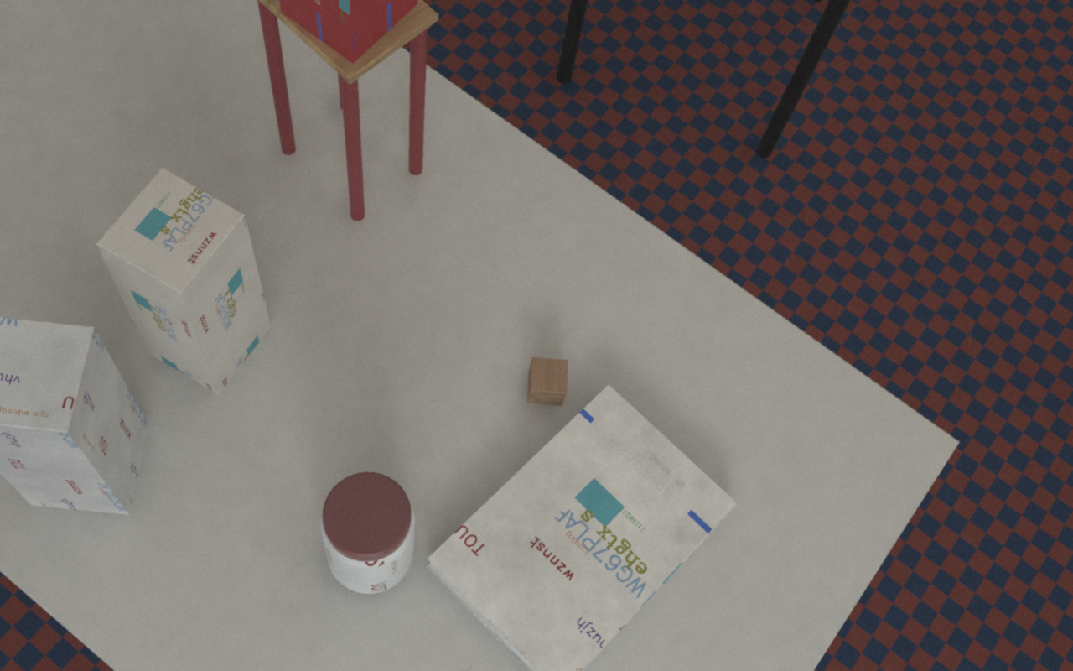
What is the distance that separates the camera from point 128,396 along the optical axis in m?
0.892

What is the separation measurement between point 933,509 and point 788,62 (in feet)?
2.818

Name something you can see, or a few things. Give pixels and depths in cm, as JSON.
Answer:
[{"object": "jar", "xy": [368, 532], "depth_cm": 83.3}]

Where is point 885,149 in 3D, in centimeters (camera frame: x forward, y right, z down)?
(216.8, 62.8, -33.4)

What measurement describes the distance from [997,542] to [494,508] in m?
1.226

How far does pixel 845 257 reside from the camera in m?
2.067

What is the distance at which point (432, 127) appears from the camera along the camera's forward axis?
1.104 metres

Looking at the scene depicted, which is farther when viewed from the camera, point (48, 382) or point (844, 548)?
point (844, 548)

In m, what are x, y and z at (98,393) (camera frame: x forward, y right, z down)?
(0.815, -0.296, 0.039)

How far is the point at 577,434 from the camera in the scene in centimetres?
96.9

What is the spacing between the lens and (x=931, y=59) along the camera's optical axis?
7.424 ft

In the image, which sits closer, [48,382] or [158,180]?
[48,382]

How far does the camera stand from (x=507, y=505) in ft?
3.081

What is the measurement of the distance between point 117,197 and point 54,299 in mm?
107

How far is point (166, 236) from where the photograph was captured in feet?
2.699

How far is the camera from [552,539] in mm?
932

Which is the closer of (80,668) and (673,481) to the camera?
(673,481)

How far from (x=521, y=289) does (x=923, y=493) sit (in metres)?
0.379
